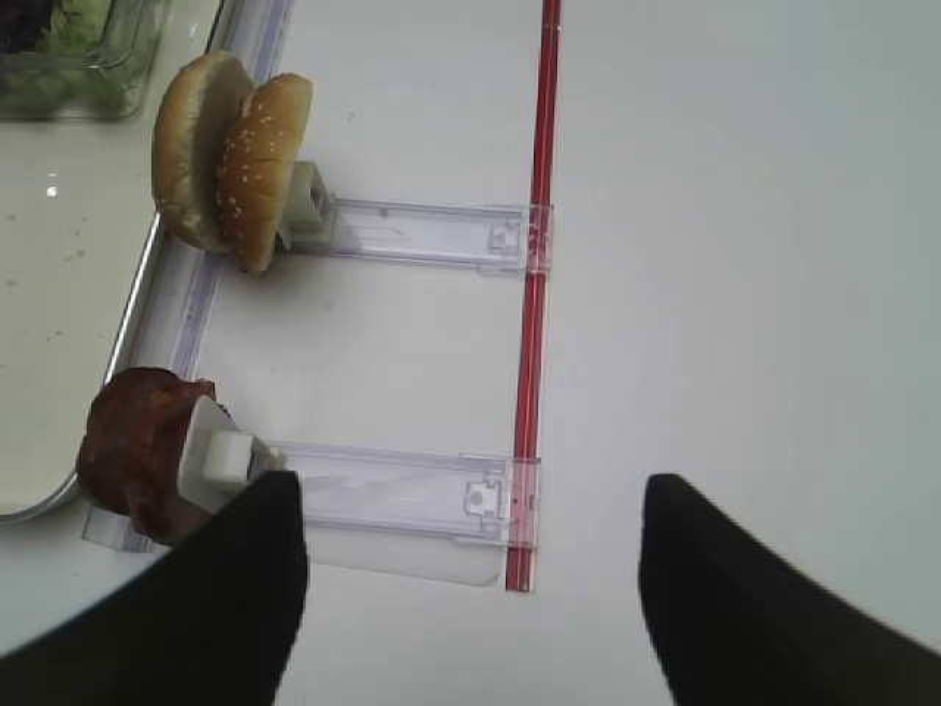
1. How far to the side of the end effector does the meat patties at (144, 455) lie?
Left 11.7 centimeters.
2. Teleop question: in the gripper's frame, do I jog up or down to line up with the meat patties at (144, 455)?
Down.
